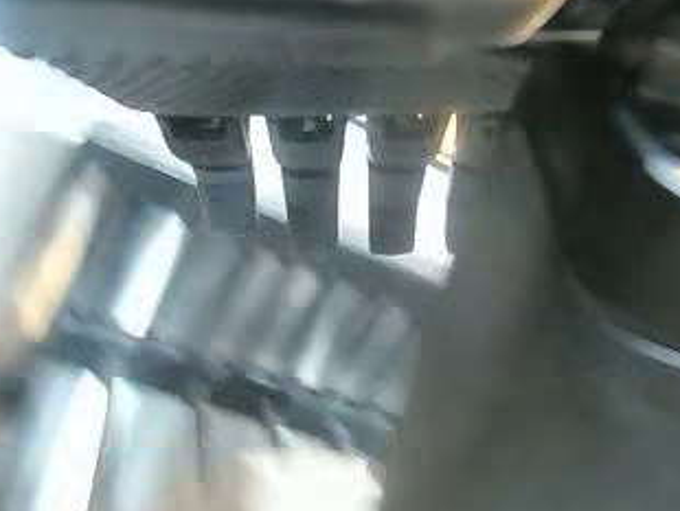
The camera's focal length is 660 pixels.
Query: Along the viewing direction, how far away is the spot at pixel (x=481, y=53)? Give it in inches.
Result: ~2.5 inches
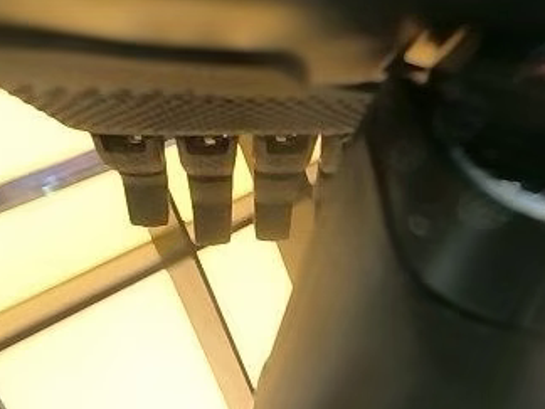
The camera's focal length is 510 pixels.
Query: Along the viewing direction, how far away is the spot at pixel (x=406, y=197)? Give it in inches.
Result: ~2.0 inches
